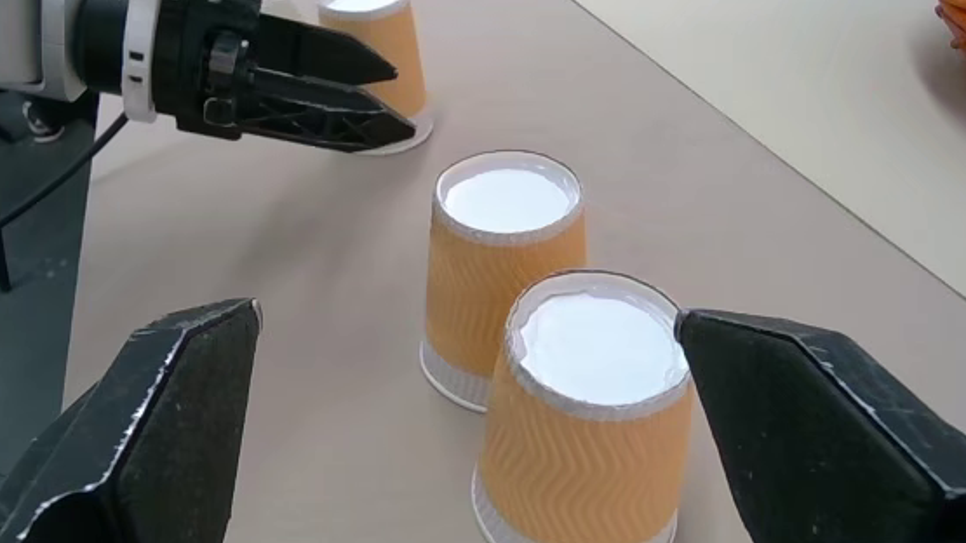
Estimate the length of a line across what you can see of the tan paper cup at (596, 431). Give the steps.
Actual span ≈ 5.5 cm
Edges: (488, 415), (686, 445)
Span in the image = √((686 − 488)² + (445 − 415)²) = 200 px
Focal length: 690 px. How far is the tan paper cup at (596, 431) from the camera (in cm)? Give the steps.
Depth = focal length × actual span / span in the image = 690 × 5.5 / 200 = 19.0 cm
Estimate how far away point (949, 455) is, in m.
0.060
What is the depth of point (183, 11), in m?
0.278
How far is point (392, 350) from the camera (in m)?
0.301
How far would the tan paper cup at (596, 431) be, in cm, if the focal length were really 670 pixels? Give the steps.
Depth = focal length × actual span / span in the image = 670 × 5.5 / 200 = 18.4 cm
